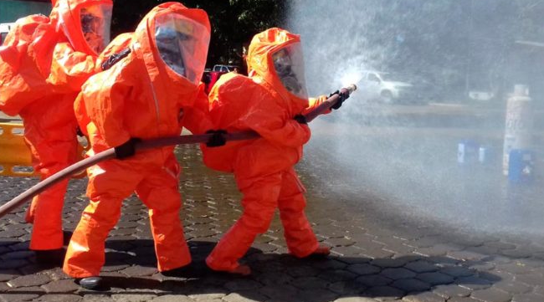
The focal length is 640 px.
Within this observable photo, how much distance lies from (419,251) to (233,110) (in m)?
1.85

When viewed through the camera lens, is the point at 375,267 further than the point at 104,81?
Yes

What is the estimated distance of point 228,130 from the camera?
158 inches

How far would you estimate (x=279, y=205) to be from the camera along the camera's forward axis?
4.36 m

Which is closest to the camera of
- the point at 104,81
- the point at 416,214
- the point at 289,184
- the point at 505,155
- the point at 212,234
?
the point at 104,81

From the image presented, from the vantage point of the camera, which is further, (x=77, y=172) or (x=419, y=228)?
(x=419, y=228)

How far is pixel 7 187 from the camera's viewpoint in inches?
274

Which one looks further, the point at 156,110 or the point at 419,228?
the point at 419,228

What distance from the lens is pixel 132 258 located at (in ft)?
14.7

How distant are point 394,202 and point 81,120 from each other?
378 centimetres

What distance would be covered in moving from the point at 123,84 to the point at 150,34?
0.32 metres

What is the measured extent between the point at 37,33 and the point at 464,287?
10.7 feet

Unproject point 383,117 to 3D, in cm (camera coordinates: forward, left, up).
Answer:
(1726, -302, 91)

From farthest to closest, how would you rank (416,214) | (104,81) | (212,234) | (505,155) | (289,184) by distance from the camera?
(505,155), (416,214), (212,234), (289,184), (104,81)

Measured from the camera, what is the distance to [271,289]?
155 inches

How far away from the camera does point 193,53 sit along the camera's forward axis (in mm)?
3770

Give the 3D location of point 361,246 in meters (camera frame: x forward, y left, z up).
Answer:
(4.91, -0.68, -0.73)

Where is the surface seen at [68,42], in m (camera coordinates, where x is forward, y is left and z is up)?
(4.20, 1.36, 0.72)

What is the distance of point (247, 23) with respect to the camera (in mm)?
17020

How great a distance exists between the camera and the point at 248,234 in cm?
399

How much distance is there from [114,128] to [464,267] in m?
2.56

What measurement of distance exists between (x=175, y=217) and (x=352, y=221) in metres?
2.23

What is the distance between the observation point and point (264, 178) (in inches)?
158
